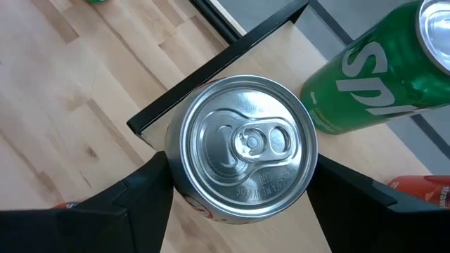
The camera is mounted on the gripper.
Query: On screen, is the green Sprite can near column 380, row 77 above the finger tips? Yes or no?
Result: Yes.
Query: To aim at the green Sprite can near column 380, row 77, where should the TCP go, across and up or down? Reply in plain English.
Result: Needs 3.2in to the right and 1.4in up to point at the green Sprite can near column 380, row 77.
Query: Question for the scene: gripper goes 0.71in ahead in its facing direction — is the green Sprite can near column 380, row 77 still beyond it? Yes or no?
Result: Yes
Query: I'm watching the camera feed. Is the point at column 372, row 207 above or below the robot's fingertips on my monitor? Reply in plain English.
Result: In the picture, the point at column 372, row 207 is below the robot's fingertips.
